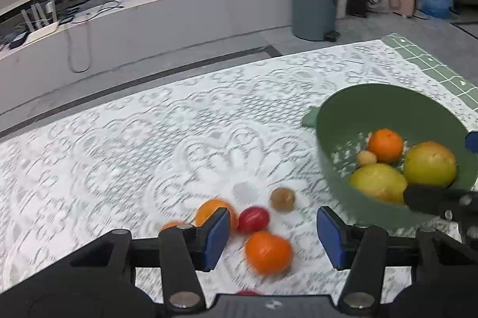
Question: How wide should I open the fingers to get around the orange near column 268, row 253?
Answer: Approx. 4.6 cm

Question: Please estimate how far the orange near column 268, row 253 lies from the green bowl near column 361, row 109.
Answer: Approx. 22.8 cm

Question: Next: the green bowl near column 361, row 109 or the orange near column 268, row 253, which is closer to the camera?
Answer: The orange

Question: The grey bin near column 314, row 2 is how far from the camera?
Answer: Approx. 140.6 cm

